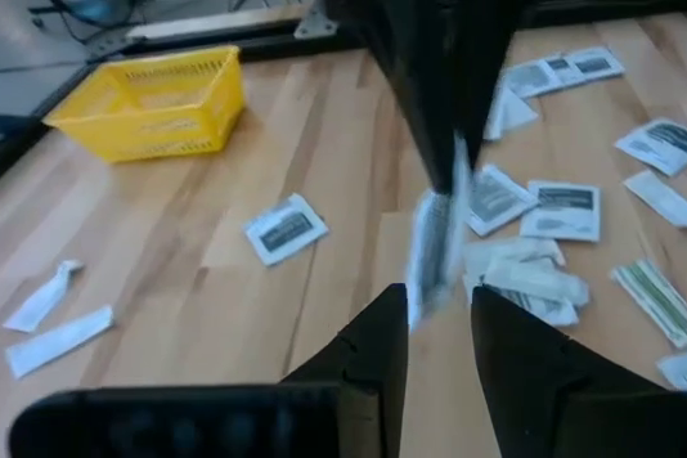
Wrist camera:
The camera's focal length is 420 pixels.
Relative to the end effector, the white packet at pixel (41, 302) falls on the left.
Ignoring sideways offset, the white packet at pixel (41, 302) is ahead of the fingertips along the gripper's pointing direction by 16.4 cm.
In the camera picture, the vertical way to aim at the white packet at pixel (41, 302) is down.
